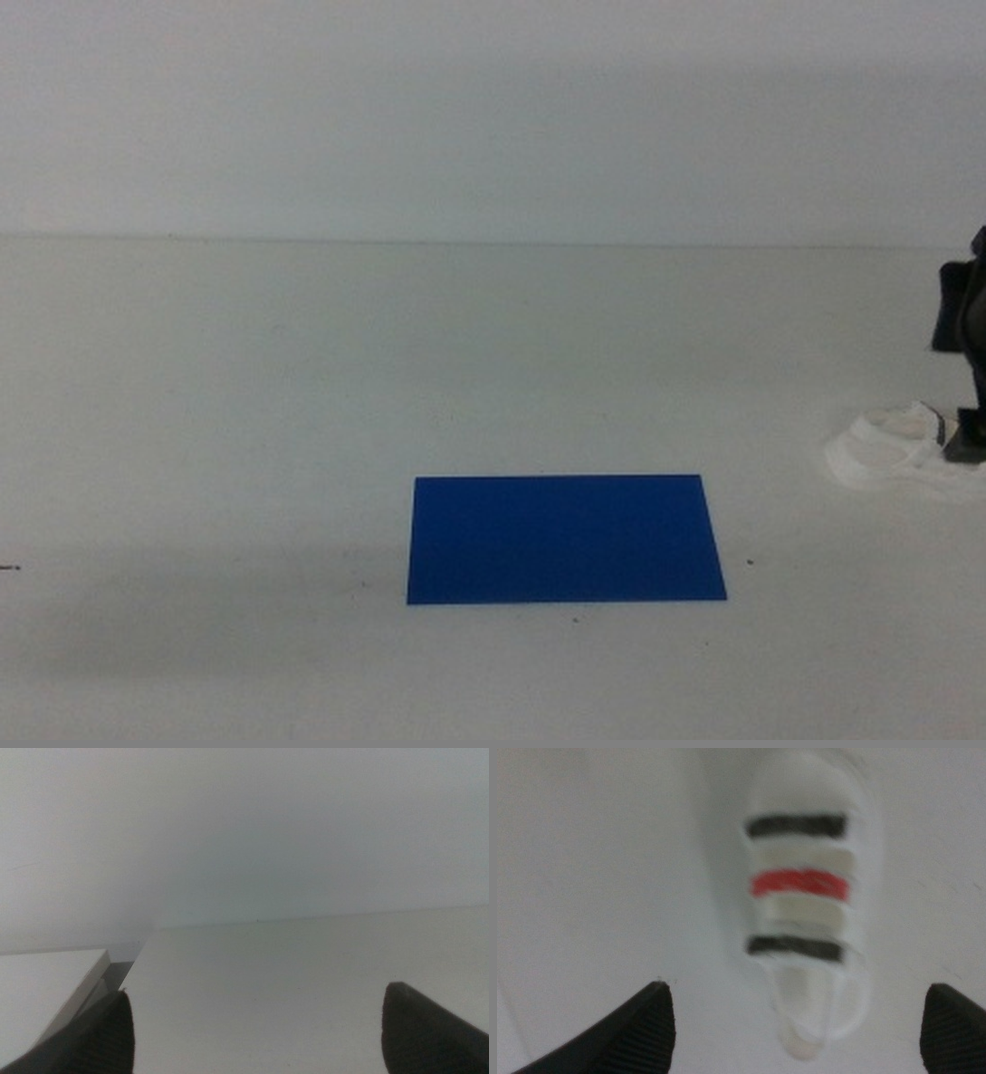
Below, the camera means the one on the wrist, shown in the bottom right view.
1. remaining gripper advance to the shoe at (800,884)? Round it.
5 cm
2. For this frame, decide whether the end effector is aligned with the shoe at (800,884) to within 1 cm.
no
